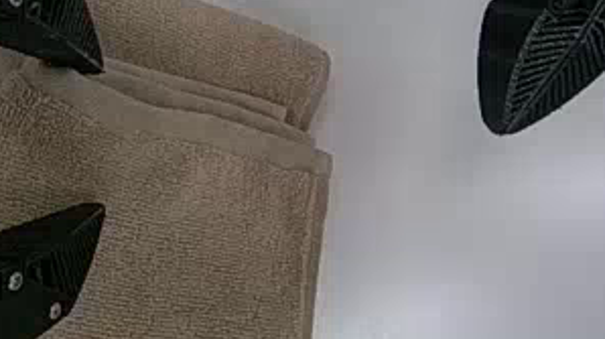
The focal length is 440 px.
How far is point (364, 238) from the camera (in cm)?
29.8
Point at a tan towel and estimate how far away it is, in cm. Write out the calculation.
Location: (165, 31)
Endpoints: (179, 76), (206, 4)
Apparent span = √((206 - 179)² + (76 - 4)²) = 77 px
Physical span ≈ 4.2 cm
Depth = focal length × physical span / apparent span = 440 × 4.2 / 77 = 24.0 cm
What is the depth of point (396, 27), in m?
0.318
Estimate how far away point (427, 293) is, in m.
0.318
